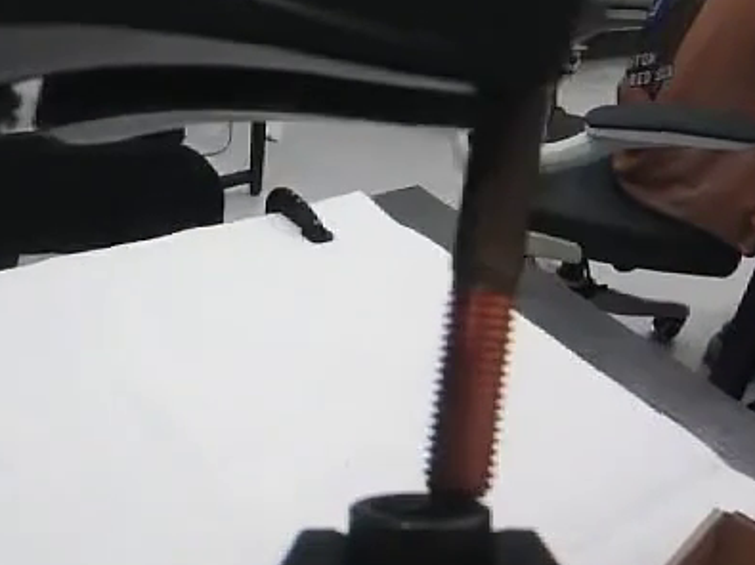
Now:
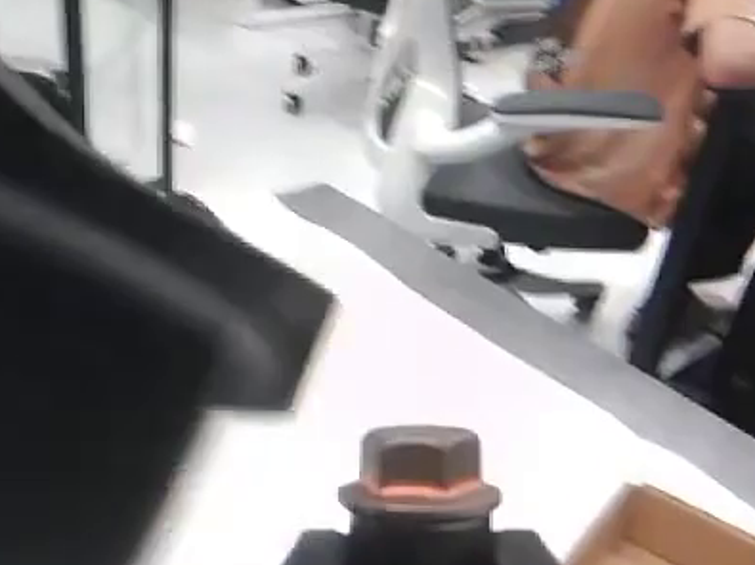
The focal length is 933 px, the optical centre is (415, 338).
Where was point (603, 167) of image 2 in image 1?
[694, 187]
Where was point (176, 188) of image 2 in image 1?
[267, 182]
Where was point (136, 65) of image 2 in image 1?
hidden
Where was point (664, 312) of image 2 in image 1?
[751, 339]
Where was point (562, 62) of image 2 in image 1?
[660, 77]
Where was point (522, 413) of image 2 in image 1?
[608, 431]
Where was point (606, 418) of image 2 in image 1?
[696, 443]
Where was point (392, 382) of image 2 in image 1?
hidden
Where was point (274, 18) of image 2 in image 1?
hidden
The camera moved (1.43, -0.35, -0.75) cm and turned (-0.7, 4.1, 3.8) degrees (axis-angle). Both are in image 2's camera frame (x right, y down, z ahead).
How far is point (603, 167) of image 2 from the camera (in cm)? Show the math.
Same point in image 1: (694, 187)
Lens distortion: small
With the camera's turn undone = (694, 187) rotated by (0.7, -4.1, -3.8) degrees = (612, 162)
Disparity in x = 612 - 603 = 9 px, too small to triangulate
Depth by eye ~ 156.9 cm
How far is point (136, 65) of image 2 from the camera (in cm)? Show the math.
Same point in image 1: hidden, so can't triangulate
Depth by eye ~ 273.8 cm
